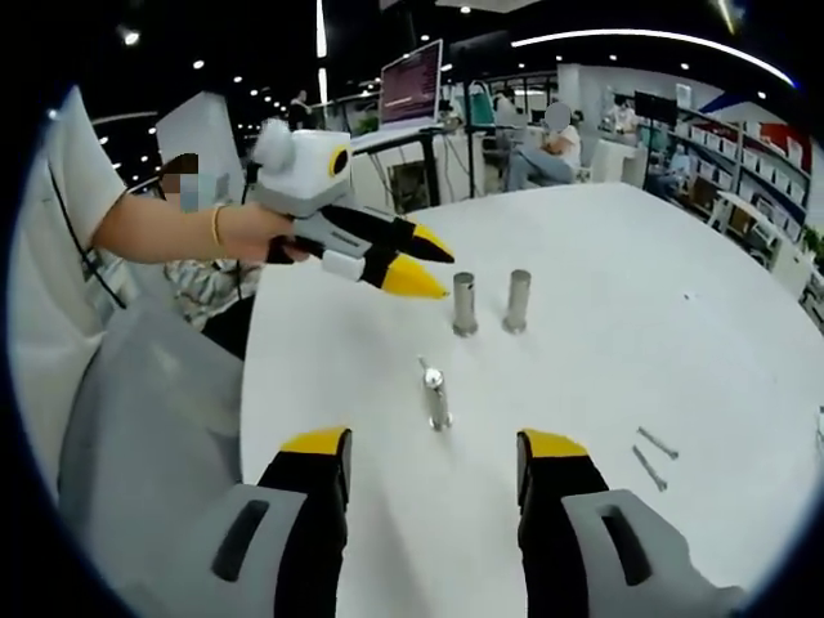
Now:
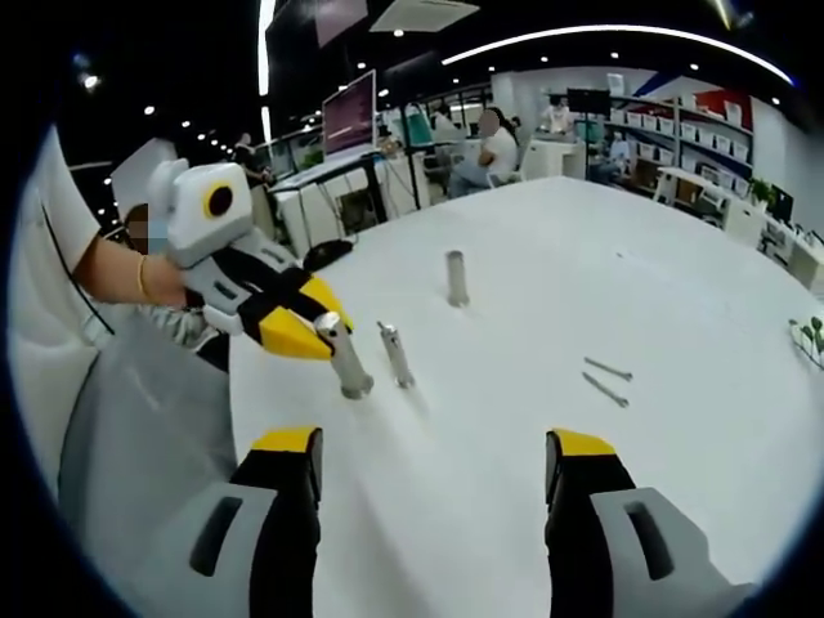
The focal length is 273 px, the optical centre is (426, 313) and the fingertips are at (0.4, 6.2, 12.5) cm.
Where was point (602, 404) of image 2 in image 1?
[644, 481]
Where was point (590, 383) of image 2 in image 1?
[638, 458]
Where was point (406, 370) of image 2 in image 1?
[444, 411]
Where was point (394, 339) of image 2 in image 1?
[438, 388]
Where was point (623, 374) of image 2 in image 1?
[670, 451]
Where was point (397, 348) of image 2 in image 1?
[439, 396]
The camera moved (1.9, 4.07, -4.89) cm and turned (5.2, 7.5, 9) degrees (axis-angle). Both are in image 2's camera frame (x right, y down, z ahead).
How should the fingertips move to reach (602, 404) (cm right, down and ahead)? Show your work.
Same point in image 1: (644, 481)
Lens distortion: too large to triangulate
Depth ≈ 18.7 cm
Right of the camera ≈ 15.0 cm
Down from the camera ≈ 7.8 cm
Offset = (right, down, depth) − fingertips = (15.0, 7.8, 18.7) − (0.4, 6.2, 12.5) = (14.6, 1.6, 6.2) cm
Between the fingers? no
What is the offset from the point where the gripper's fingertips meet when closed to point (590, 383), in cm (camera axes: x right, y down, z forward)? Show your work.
Same point in image 1: (638, 458)
Lens distortion: too large to triangulate
Depth ≈ 20.8 cm
Right of the camera ≈ 14.7 cm
Down from the camera ≈ 6.3 cm
Offset = (right, down, depth) − fingertips = (14.7, 6.3, 20.8) − (0.4, 6.2, 12.5) = (14.3, 0.1, 8.3) cm
Between the fingers? no
